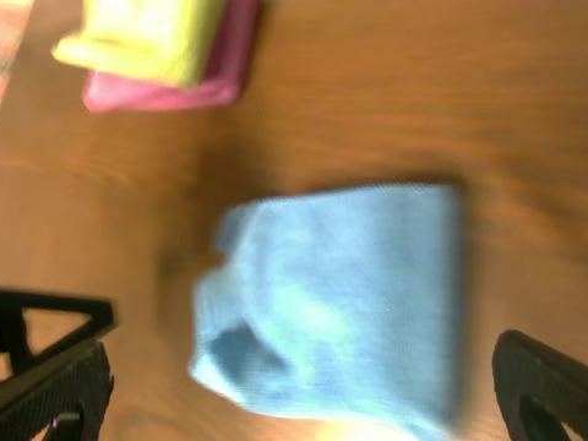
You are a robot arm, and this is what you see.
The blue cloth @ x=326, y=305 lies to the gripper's right.
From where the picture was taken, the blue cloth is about 21.4 cm away.
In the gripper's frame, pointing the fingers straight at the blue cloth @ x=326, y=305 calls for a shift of 1.8 cm to the right and 6.0 cm down.
